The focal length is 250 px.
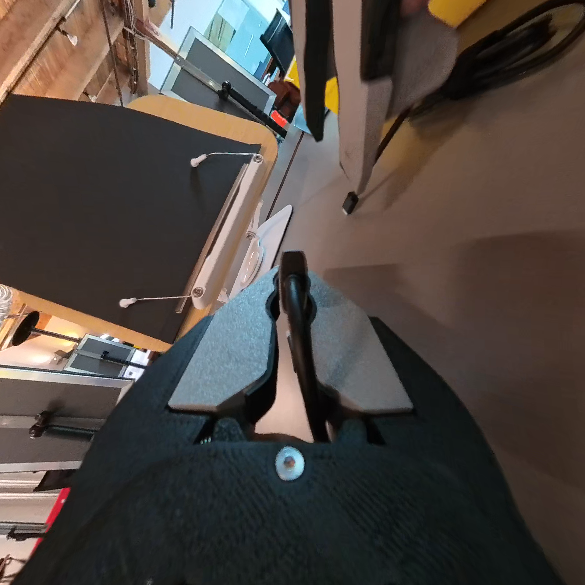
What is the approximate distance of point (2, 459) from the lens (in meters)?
0.556

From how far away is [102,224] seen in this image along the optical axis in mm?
312

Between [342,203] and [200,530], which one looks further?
[342,203]

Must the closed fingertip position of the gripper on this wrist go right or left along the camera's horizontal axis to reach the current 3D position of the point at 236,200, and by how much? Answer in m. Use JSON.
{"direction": "left", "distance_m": 0.069}

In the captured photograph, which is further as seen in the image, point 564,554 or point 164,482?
point 564,554

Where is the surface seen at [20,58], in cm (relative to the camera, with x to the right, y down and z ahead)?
(-317.0, -272.9, 286.5)

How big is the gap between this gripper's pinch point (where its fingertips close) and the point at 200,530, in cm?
12.5

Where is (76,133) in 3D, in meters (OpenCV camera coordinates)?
(-0.316, -0.232, 0.358)

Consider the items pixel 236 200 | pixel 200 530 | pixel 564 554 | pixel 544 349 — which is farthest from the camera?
pixel 236 200

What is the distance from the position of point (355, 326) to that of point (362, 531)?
0.190 ft

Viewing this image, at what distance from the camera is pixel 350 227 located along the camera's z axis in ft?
0.802

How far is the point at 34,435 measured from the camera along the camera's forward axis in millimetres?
544

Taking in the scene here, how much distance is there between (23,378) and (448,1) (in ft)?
3.059

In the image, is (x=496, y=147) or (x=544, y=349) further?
(x=496, y=147)

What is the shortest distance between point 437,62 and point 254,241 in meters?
0.408

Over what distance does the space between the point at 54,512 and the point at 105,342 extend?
1.394 meters

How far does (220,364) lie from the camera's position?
0.249ft

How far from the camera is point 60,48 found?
3.694 metres

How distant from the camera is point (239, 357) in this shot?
7.8cm

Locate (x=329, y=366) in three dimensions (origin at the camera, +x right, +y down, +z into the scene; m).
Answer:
(0.011, 0.023, 0.075)

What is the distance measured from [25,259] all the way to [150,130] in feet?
0.767

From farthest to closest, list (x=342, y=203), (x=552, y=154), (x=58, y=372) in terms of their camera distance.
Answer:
(x=58, y=372)
(x=342, y=203)
(x=552, y=154)

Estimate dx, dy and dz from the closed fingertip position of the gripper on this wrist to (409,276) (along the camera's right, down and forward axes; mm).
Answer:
(78, 4, 9)

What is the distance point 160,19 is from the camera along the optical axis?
4950 millimetres

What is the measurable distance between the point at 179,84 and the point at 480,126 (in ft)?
2.957

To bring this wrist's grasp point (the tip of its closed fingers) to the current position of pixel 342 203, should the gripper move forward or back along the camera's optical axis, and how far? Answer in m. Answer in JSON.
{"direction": "forward", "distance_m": 0.125}

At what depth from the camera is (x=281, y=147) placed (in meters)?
0.702
